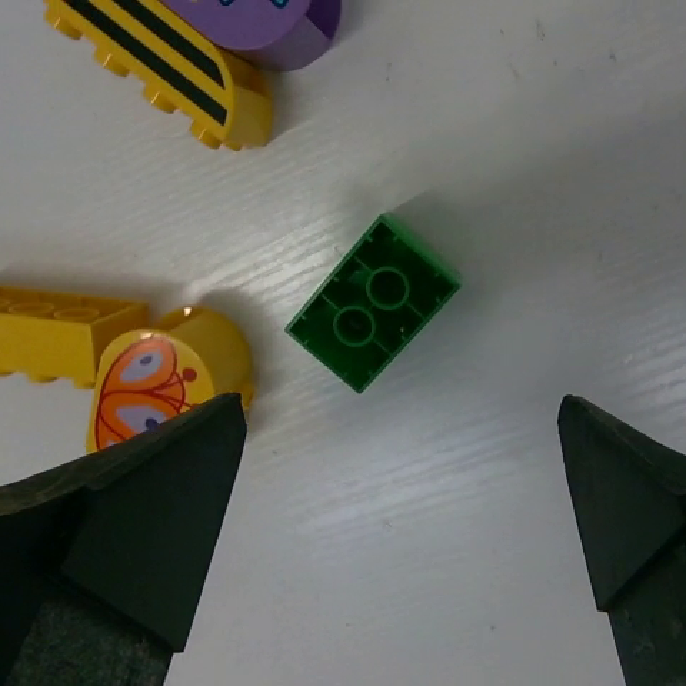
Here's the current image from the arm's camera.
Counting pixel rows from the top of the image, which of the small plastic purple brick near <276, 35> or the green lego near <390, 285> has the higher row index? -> the green lego
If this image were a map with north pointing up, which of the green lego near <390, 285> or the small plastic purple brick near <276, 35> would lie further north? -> the small plastic purple brick
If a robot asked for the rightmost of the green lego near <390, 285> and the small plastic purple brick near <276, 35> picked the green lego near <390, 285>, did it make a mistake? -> no
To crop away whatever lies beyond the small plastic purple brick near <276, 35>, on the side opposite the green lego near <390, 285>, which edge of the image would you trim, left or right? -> left
